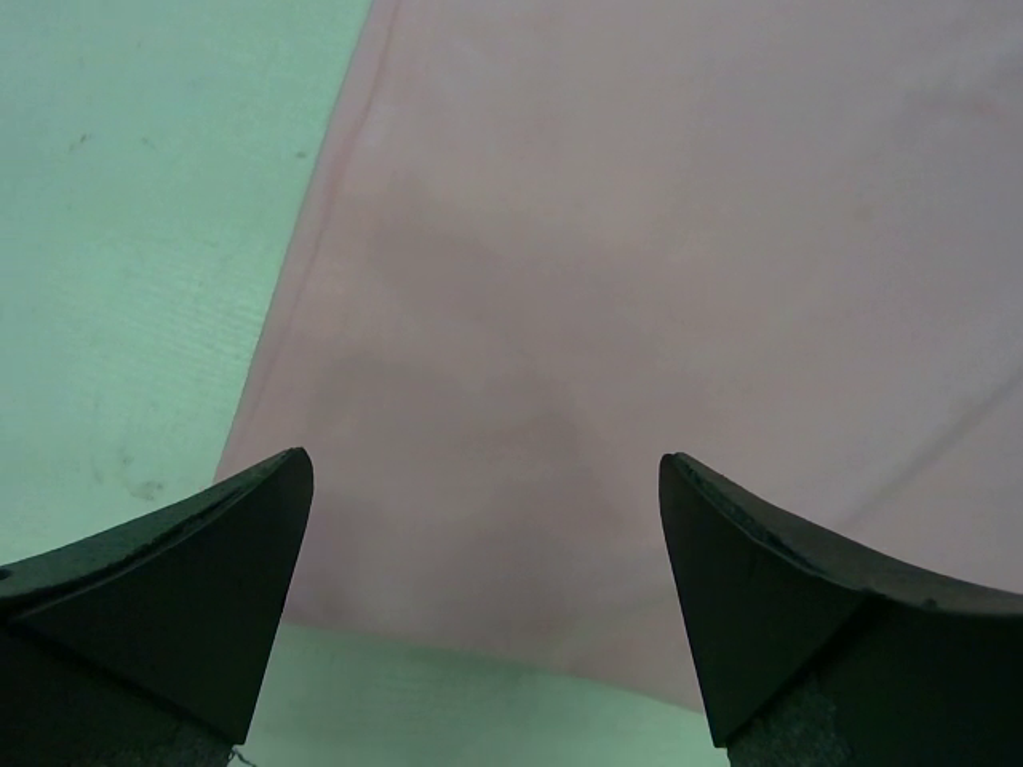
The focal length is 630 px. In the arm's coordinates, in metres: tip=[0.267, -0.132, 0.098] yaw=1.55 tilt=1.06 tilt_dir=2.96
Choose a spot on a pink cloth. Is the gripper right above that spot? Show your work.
Pink cloth: pixel (609, 235)
Where the gripper would land: (434, 470)
Error right in the picture ~ 0.068 m
Error up in the picture ~ 0.095 m
Picture right, in the arm's axes = (cos(yaw), sin(yaw)) = (cos(1.55), sin(1.55)) = (0.021, 1.000)
Picture up, in the arm's axes = (-sin(yaw), cos(yaw)) = (-1.000, 0.021)
Move = error right * picture right + error up * picture up = 0.068 * (0.021, 1.000) + 0.095 * (-1.000, 0.021) = (-0.094, 0.070) m
Target = tip + move = (0.267, -0.132) + (-0.094, 0.070) = (0.173, -0.062) m
Distance to move = sqrt((-0.094)**2 + 0.070**2) = 0.117 m
Lined up (within 0.02 m)? 0.117 >= 0.02, so no
